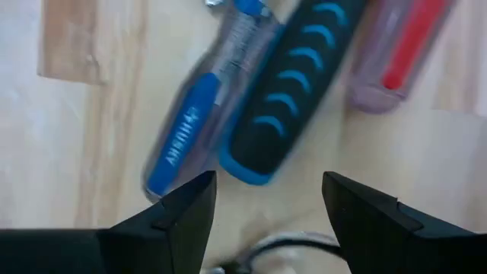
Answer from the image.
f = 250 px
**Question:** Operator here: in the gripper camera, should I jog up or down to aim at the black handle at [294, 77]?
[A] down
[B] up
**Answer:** B

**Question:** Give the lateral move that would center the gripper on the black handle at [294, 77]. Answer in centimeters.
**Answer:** right: 0.9 cm

